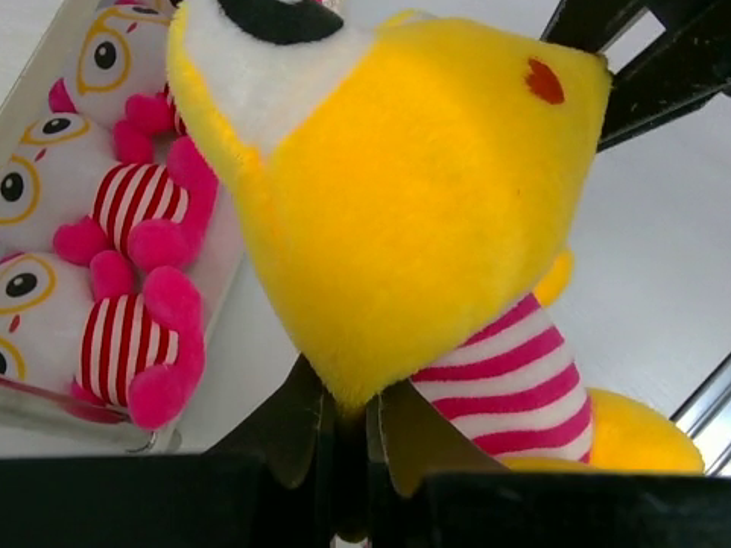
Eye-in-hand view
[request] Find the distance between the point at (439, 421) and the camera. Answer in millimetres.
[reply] 91 mm.
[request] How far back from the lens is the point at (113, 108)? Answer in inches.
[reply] 18.7 in.
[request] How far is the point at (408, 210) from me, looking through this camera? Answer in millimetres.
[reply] 99 mm.
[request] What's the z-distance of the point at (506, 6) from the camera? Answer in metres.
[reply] 0.657 m.
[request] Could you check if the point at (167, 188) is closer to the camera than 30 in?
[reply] Yep.
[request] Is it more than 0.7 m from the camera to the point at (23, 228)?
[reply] Nope.
